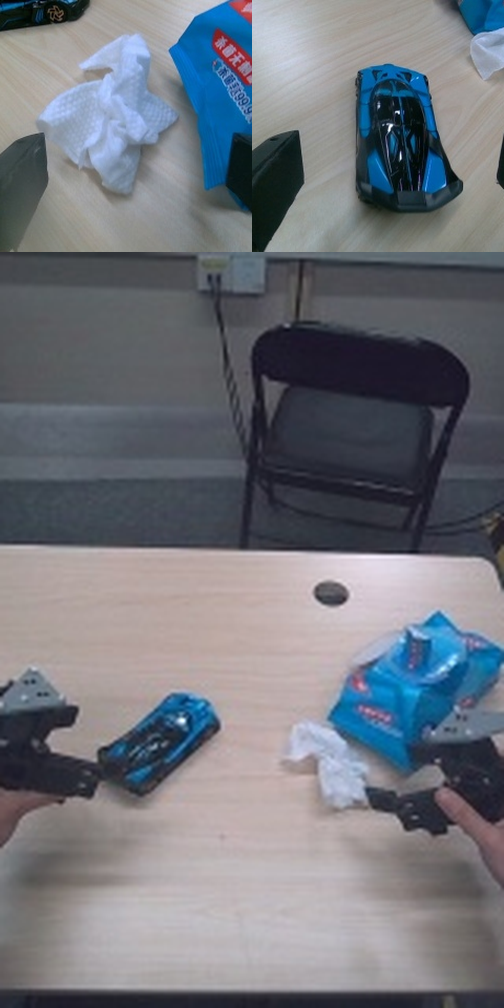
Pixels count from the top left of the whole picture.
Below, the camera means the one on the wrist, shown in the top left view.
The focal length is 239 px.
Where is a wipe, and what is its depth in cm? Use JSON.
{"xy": [112, 126], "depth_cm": 13.9}
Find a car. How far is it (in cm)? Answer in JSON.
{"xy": [15, 11], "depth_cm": 24.7}
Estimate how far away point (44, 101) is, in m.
0.20
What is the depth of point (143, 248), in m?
0.13
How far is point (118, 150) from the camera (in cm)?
13.6
